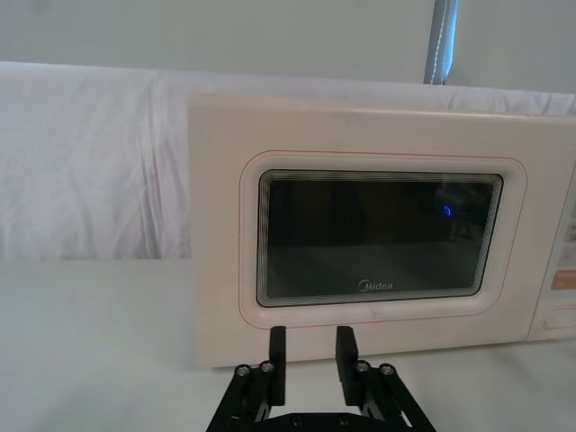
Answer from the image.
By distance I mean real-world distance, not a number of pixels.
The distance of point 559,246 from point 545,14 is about 834 mm.
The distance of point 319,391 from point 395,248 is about 148 mm.
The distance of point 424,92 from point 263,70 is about 381 mm.
